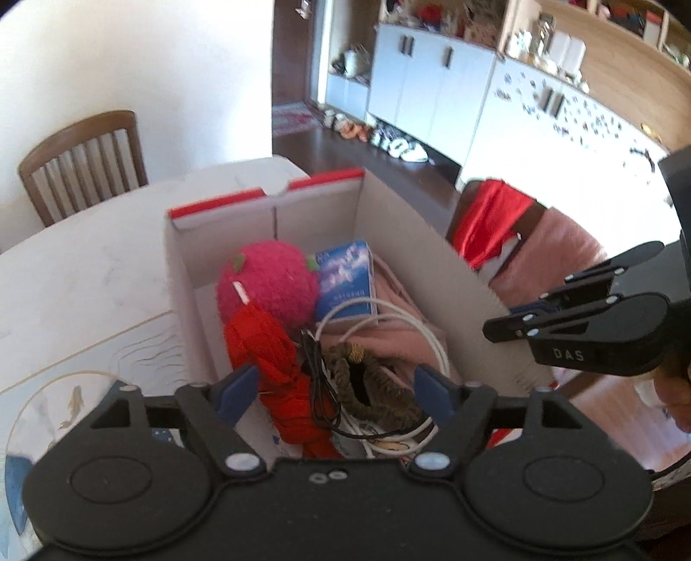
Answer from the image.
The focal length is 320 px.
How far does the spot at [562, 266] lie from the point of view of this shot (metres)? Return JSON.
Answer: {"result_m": 0.4}
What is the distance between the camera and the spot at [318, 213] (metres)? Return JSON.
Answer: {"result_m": 0.3}
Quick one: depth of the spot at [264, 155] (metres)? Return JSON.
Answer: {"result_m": 1.3}
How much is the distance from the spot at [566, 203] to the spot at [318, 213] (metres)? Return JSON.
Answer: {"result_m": 1.6}
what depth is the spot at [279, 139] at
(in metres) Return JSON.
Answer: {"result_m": 2.2}
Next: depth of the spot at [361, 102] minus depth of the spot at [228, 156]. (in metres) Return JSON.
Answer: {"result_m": 1.1}
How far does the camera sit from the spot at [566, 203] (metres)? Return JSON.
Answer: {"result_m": 1.3}
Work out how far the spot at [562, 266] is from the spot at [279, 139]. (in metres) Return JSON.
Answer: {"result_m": 2.3}
